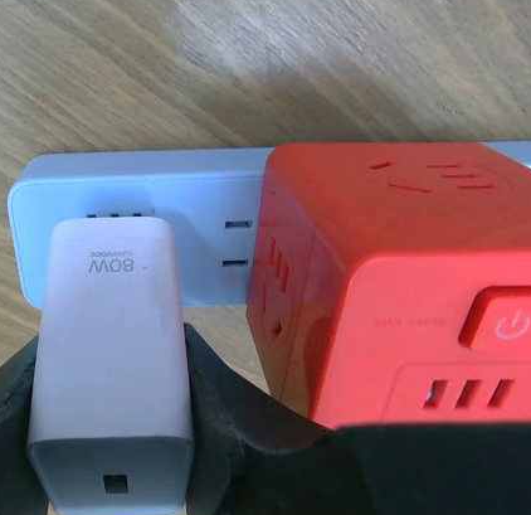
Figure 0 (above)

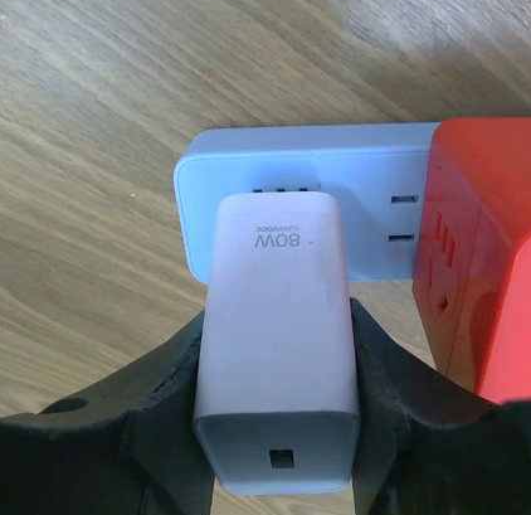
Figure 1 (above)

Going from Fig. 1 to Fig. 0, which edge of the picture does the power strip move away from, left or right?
right
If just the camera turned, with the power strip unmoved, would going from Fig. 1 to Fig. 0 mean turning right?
yes
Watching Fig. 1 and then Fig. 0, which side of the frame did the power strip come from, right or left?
right
